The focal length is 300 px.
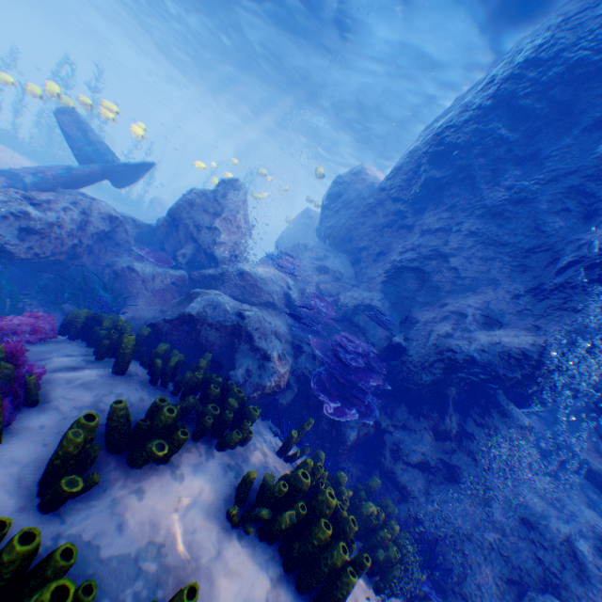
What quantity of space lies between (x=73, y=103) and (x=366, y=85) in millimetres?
13113

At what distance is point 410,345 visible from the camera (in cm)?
659

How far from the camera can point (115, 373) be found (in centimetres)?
428

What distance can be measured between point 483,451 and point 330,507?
402 centimetres

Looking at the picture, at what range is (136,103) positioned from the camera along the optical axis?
67.7m

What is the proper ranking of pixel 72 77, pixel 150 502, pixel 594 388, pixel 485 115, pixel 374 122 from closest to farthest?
pixel 150 502 → pixel 594 388 → pixel 485 115 → pixel 374 122 → pixel 72 77

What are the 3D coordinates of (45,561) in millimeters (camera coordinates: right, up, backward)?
(-1468, -1495, -1730)

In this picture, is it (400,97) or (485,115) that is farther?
(400,97)

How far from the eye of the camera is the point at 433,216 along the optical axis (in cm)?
846

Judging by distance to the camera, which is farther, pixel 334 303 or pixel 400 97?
pixel 400 97

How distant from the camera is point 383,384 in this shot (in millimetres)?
6086

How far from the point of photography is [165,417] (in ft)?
10.5

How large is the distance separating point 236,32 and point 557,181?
18746 millimetres

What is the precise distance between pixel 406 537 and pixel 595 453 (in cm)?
401

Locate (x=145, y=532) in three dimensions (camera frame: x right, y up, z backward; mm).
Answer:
(-1382, -2058, -2672)

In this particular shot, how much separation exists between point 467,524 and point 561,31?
9970 mm

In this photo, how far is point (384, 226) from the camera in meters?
10.0

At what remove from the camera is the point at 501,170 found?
24.0ft

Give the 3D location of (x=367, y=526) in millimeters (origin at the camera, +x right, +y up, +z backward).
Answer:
(903, -3067, -4098)

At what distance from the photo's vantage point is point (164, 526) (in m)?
2.82

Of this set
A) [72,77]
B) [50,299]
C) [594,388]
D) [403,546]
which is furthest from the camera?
[72,77]

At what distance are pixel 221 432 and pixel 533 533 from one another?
5168 millimetres

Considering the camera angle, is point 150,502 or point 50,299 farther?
point 50,299
